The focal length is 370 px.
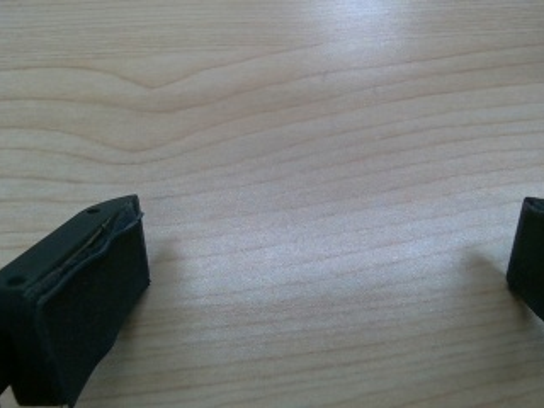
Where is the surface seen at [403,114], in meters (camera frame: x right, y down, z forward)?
(0.043, -0.029, 0.117)

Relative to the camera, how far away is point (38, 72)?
0.431ft

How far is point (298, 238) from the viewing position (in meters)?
0.10

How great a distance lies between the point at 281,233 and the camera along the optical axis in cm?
10.3

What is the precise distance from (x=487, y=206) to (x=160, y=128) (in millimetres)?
102

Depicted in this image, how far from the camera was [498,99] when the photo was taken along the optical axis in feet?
0.39

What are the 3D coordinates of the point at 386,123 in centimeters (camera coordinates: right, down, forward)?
(3.7, -2.6, 11.6)

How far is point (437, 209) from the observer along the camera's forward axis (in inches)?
4.07

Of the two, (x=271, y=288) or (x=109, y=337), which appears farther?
(x=271, y=288)

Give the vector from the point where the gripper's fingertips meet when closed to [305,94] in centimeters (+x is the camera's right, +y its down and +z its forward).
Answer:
(-0.4, -4.4, 0.9)

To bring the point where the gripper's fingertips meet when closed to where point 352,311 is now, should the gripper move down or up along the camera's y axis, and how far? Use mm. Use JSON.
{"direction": "down", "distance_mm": 20}

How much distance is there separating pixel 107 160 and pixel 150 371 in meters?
0.06

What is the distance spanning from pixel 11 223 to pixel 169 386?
66 millimetres

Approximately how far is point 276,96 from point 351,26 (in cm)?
4.2

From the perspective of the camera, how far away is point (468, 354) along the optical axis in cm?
8.8

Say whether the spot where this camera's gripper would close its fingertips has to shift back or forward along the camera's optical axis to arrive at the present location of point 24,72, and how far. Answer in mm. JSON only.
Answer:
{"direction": "forward", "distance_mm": 19}

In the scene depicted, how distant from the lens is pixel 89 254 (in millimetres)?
67

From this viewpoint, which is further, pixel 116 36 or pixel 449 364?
pixel 116 36

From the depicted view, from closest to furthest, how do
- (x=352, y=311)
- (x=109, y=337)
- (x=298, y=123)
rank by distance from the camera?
1. (x=109, y=337)
2. (x=352, y=311)
3. (x=298, y=123)

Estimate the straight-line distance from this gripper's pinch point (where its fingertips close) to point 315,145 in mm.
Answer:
26

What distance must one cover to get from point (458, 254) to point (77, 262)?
0.297ft

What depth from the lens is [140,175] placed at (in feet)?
0.37

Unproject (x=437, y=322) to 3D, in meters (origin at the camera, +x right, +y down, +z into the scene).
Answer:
(0.042, 0.030, 0.091)

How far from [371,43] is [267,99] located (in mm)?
44

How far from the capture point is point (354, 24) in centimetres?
13.4

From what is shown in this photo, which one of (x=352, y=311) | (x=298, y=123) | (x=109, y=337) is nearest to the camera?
(x=109, y=337)

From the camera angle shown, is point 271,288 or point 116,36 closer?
point 271,288
